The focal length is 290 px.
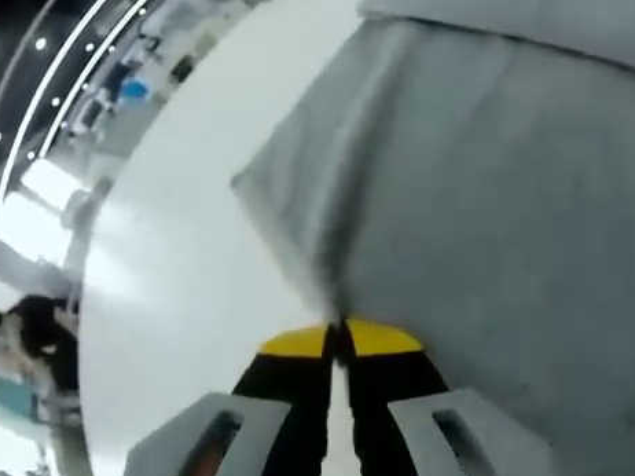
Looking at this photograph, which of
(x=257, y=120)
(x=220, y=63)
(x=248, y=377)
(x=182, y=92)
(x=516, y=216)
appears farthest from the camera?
(x=182, y=92)

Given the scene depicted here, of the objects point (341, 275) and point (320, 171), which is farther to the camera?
point (320, 171)

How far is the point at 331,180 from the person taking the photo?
0.165m

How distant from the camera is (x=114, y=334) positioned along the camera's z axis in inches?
13.02

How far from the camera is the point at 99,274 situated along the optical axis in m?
0.518

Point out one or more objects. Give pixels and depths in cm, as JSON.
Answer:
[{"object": "grey towel", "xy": [528, 194], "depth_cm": 10.0}, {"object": "white table", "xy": [198, 278], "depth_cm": 23.2}]

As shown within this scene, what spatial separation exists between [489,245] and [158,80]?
123.19 inches

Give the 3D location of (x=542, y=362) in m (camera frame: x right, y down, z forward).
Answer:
(0.080, 0.049, 0.076)

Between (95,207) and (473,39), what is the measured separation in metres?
2.882

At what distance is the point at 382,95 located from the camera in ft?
0.552

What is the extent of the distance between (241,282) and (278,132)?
12.5 centimetres

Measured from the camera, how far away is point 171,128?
1.868 ft

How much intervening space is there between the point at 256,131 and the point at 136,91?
2.999m

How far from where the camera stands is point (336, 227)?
0.155 metres

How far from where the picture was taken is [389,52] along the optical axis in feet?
0.582

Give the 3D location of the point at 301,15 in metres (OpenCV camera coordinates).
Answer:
(-0.032, -0.372, 0.390)

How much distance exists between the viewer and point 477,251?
0.353ft

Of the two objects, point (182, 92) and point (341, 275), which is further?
point (182, 92)
